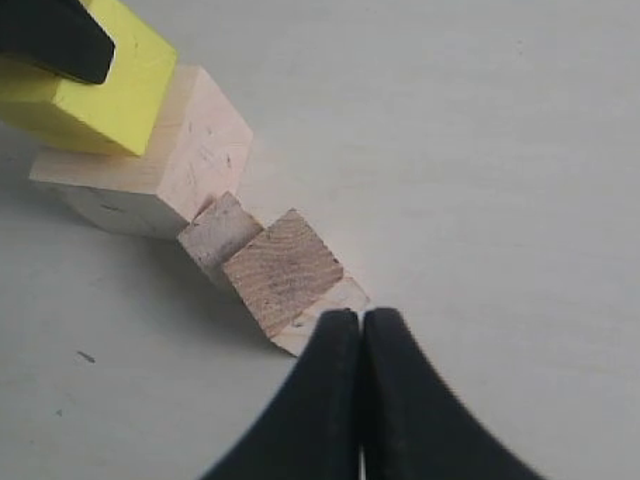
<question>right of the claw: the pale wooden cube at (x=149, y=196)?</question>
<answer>no</answer>
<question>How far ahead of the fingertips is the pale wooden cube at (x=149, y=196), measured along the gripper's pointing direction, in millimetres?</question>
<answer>226 mm</answer>
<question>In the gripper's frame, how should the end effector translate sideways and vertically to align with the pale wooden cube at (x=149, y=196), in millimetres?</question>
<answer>102 mm left / 63 mm down</answer>
